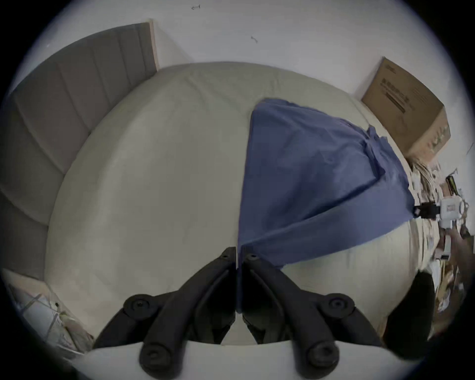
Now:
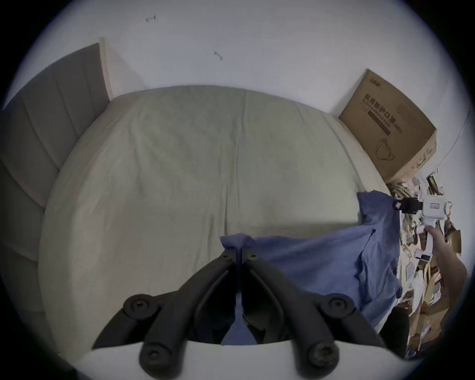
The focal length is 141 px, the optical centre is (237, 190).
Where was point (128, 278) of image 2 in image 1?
[189, 150]
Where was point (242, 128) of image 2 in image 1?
[281, 86]
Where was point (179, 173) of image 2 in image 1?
[239, 99]
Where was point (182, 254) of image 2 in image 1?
[246, 135]
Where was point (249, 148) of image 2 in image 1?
[288, 96]
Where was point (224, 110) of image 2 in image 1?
[265, 76]
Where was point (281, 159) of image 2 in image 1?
[312, 106]
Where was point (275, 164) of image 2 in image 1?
[309, 107]
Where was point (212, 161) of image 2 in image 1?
[262, 97]
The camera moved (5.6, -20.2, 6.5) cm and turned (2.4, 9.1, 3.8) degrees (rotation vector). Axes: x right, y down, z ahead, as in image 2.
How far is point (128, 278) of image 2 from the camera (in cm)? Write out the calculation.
Same point in image 1: (189, 150)
Lens distortion: too large to triangulate
Depth by eye ≈ 15.7 cm
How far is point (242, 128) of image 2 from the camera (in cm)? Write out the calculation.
Same point in image 1: (281, 86)
Lens distortion: too large to triangulate
Depth by eye ≈ 39.9 cm
